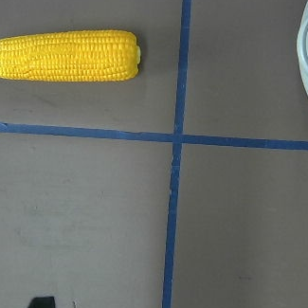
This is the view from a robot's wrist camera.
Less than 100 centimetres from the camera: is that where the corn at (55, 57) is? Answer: Yep.
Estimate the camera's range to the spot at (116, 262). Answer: Approximately 49.1 centimetres.
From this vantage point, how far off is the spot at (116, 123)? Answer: Approximately 48.1 centimetres.
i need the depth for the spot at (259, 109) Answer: Approximately 48.1 centimetres.
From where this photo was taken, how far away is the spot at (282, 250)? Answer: Approximately 49.2 centimetres.
